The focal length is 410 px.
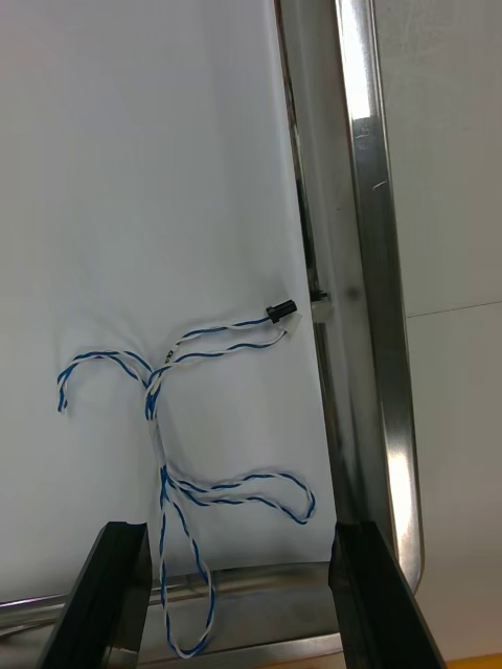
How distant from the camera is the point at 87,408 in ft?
0.54

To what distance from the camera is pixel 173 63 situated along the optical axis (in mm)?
140

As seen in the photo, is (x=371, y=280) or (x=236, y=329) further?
(x=236, y=329)

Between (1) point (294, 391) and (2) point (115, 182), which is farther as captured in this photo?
(1) point (294, 391)

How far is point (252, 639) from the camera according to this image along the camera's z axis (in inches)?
6.41

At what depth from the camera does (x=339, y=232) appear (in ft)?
0.45

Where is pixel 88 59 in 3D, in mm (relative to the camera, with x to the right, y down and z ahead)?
(-52, -94, 139)

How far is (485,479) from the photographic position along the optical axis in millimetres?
182

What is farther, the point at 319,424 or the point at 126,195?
the point at 319,424

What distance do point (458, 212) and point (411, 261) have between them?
0.082 feet

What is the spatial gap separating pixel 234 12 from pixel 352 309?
10.8cm

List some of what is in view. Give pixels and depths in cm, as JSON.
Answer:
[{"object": "metal tray", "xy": [372, 260], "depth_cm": 12.9}]

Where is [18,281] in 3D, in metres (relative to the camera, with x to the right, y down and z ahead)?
(-0.084, -0.020, 0.154)

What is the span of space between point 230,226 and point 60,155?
6.5 centimetres

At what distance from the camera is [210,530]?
17.9 cm

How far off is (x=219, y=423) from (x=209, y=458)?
1.6 centimetres

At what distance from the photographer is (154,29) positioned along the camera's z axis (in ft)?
0.45

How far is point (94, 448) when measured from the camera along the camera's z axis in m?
0.17
